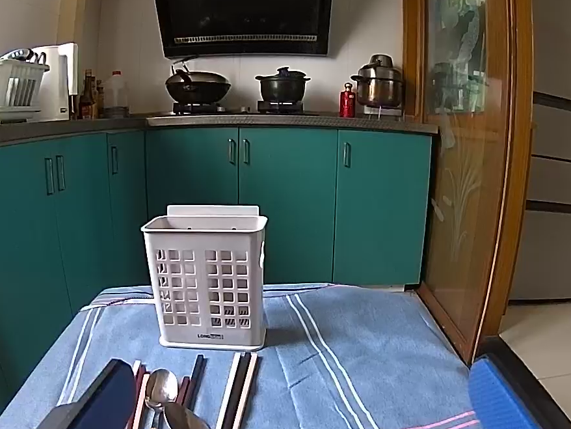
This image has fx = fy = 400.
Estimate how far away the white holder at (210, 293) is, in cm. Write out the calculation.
True size ≈ 18.4 cm
Edges: (203, 347), (204, 205)
Size in pixels = √((204 − 203)² + (347 − 205)²) = 142 px
Distance from the camera = focal length × true size / size in pixels = 400 × 18.4 / 142 = 51.8 cm
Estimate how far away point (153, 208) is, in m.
1.723
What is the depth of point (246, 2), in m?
1.737
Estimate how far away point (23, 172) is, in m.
0.799
